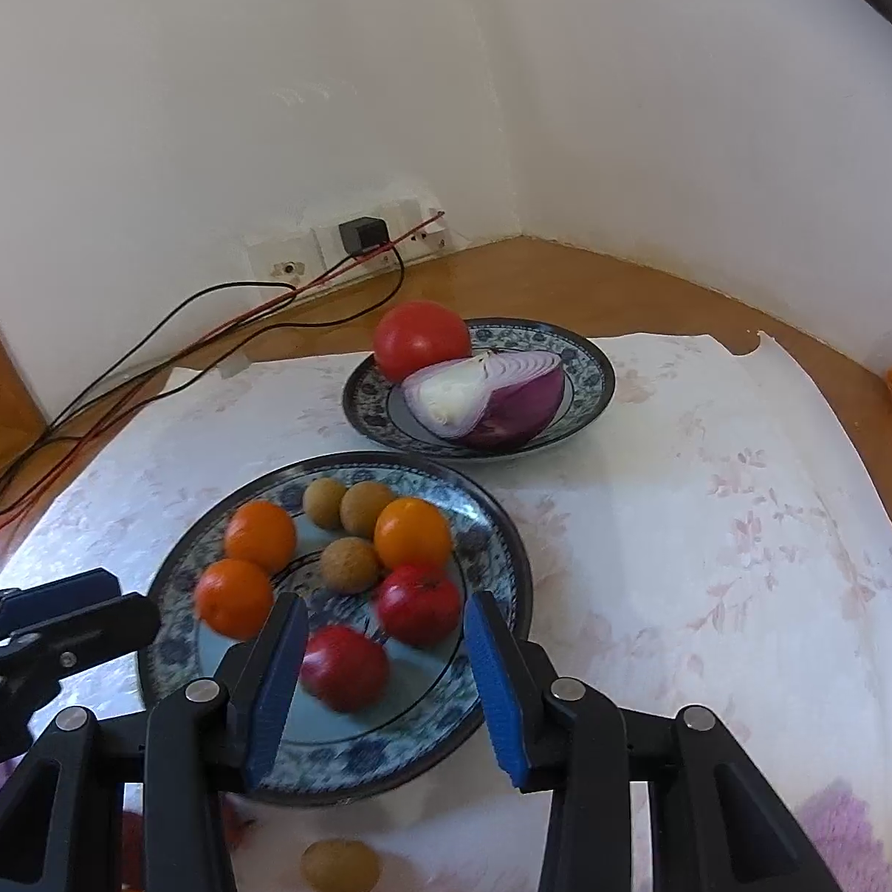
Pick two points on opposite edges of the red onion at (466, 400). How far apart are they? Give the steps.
Real size ≈ 7.6 cm
Endpoints: (407, 402), (561, 399)
Size in the image = √((561 − 407)² + (402 − 399)²) = 154 px
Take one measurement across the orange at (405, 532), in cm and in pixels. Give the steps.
Real size ≈ 3.0 cm
Endpoints: (374, 533), (449, 531)
Size in the image = √((449 − 374)² + (533 − 531)²) = 75 px
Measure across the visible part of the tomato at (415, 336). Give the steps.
Real size ≈ 6.3 cm
Endpoints: (373, 352), (462, 320)
Size in the image = √((462 − 373)² + (352 − 320)²) = 95 px
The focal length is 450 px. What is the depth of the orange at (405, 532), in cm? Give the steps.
Depth = focal length × real size ÷ size in the image = 450 × 3.0 ÷ 75 = 18.0 cm
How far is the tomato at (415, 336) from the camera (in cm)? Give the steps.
Depth = focal length × real size ÷ size in the image = 450 × 6.3 ÷ 95 = 29.8 cm
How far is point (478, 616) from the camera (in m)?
0.106
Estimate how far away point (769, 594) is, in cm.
13.8
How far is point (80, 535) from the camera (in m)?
0.280
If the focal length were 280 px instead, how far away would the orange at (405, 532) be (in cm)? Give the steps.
Depth = focal length × real size ÷ size in the image = 280 × 3.0 ÷ 75 = 11.2 cm
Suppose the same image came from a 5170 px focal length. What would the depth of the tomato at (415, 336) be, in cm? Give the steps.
Depth = focal length × real size ÷ size in the image = 5170 × 6.3 ÷ 95 = 342.9 cm
